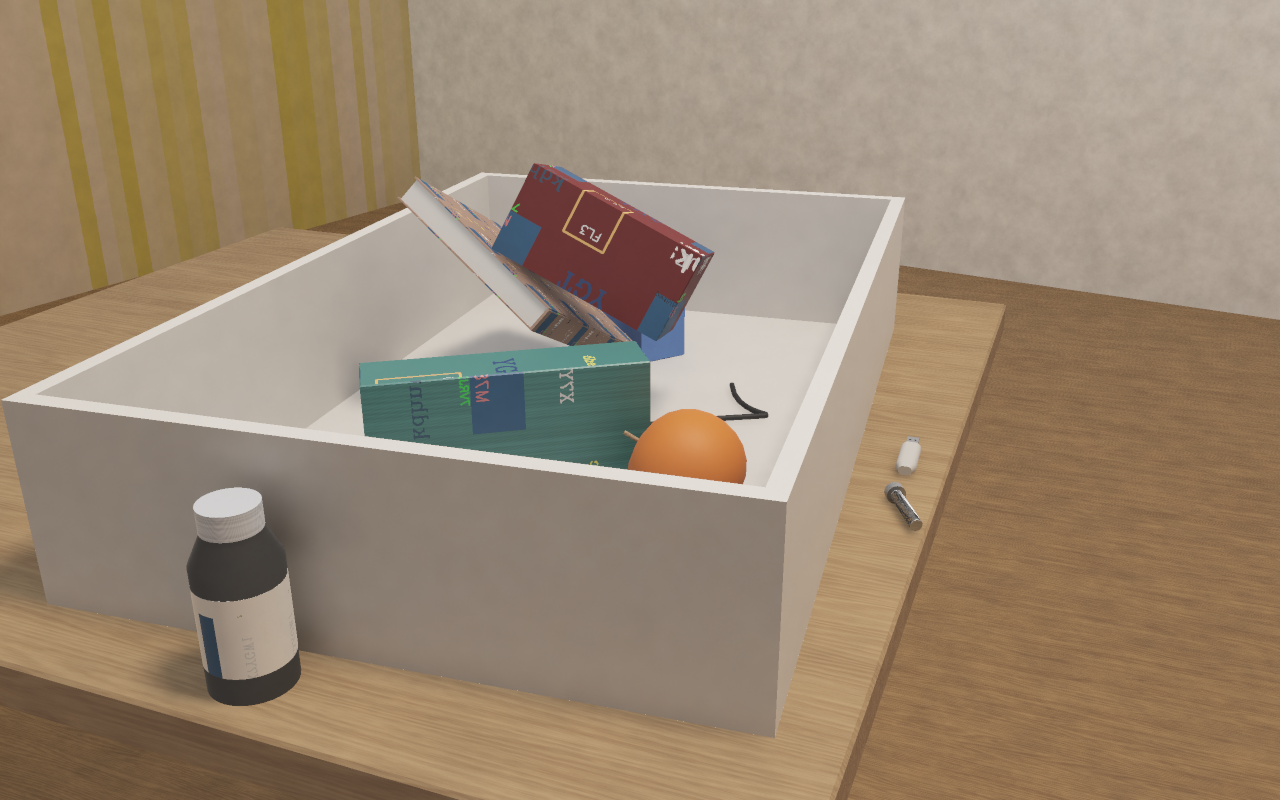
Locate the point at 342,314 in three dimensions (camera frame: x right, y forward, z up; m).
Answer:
(-0.224, 0.878, 0.064)

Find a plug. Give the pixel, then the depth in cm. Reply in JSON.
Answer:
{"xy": [908, 456], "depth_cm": 78.2}

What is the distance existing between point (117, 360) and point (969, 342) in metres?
0.692

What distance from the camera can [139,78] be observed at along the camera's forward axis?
348.4cm

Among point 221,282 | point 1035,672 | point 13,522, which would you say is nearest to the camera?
point 13,522

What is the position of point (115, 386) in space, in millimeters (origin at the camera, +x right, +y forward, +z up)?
(-293, 650, 8)

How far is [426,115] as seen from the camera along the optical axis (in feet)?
14.824

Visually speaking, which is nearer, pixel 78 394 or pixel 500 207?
pixel 78 394

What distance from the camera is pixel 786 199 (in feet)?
3.391

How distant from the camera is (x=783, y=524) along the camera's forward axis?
487mm

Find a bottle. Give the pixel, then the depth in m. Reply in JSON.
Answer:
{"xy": [242, 600], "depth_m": 0.530}

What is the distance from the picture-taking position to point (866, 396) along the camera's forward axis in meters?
0.833

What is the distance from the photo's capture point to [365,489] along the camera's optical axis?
0.543m

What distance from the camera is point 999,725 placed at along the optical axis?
1.589 meters

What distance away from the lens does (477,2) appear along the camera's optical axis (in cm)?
422.4

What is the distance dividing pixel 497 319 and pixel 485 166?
3503 mm

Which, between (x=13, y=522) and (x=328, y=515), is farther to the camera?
(x=13, y=522)

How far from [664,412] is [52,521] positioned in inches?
16.60

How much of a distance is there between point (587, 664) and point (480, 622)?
2.16 inches
